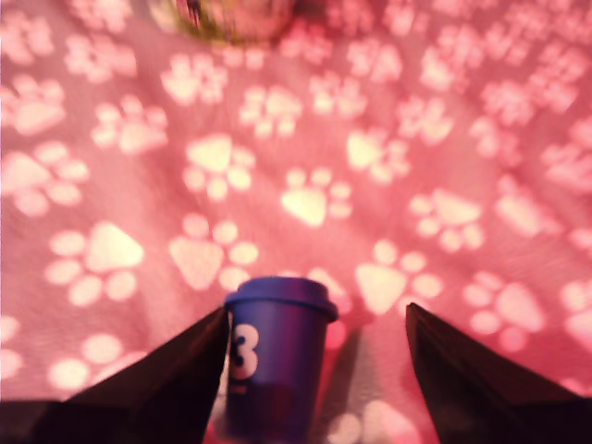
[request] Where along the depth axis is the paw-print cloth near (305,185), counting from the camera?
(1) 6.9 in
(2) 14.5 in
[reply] 1
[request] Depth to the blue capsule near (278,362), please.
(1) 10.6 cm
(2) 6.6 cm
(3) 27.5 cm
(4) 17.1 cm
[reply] 1
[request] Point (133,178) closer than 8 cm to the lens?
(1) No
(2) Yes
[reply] 1
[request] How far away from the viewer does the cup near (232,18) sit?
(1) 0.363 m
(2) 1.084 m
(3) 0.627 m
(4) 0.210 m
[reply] 4
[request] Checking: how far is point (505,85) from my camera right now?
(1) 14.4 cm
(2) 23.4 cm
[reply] 2
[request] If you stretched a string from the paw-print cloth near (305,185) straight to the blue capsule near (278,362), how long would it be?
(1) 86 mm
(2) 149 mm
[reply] 1
